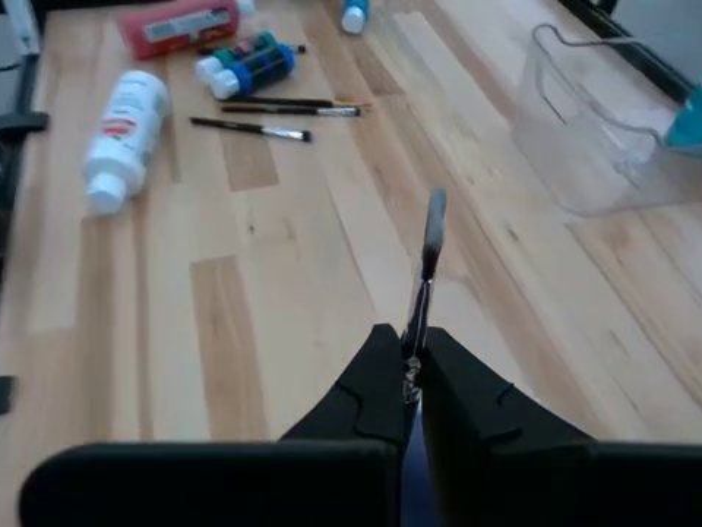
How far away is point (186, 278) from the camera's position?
389 mm

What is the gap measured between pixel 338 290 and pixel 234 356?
3.76 inches

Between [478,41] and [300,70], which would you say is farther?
[478,41]

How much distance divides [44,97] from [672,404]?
66.7 centimetres

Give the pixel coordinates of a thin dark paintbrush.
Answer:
[426,278]

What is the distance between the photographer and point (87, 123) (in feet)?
1.653

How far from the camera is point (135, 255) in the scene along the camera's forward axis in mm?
402

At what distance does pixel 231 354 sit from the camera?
350mm

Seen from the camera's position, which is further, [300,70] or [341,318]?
[300,70]

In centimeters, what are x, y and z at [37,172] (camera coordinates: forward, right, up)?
(45.9, -29.9, 8.7)

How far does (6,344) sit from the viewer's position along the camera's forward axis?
0.350m

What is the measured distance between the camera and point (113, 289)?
0.381m

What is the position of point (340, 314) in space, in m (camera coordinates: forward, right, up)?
(0.373, -0.008, -0.040)

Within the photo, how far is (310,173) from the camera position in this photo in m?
0.469

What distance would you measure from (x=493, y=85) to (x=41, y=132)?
0.505 m

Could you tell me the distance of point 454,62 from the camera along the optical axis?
604mm

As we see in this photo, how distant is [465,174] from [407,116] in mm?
107

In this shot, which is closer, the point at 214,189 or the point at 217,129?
the point at 214,189
